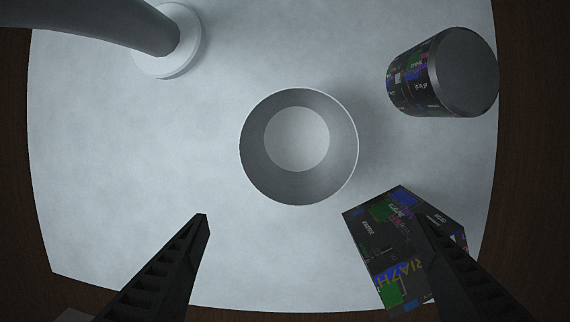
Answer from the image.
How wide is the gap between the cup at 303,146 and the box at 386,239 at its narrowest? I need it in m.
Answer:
around 0.052 metres
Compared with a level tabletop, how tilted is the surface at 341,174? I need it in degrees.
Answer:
around 88 deg
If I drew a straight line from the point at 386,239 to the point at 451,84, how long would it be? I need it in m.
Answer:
around 0.132 metres
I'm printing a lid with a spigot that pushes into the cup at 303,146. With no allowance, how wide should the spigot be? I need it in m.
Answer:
around 0.089 metres
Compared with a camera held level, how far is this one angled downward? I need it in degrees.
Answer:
around 81 deg
